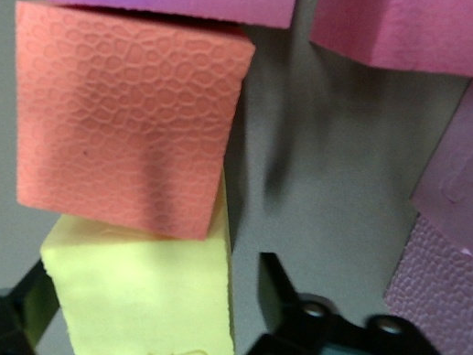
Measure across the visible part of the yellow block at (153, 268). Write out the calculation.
Physical size ≈ 6.1 cm
Opposite edges: (47, 273), (228, 266)
Size in the image = √((228 - 47)² + (273 - 266)²) = 181 px
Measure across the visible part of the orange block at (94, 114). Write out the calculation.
Physical size ≈ 5.7 cm
Opposite edges: (18, 103), (228, 134)
Size in the image = √((228 - 18)² + (134 - 103)²) = 212 px
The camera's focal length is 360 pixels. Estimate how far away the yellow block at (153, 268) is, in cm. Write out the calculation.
Depth = focal length × physical size / size in the image = 360 × 6.1 / 181 = 12.1 cm
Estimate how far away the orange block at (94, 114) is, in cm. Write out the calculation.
Depth = focal length × physical size / size in the image = 360 × 5.7 / 212 = 9.7 cm
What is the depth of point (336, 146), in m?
0.16
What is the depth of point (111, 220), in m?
0.11
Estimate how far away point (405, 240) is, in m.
0.17
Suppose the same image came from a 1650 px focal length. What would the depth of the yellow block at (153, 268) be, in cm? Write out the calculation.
Depth = focal length × physical size / size in the image = 1650 × 6.1 / 181 = 55.6 cm
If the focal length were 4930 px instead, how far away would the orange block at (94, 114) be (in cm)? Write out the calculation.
Depth = focal length × physical size / size in the image = 4930 × 5.7 / 212 = 132.6 cm
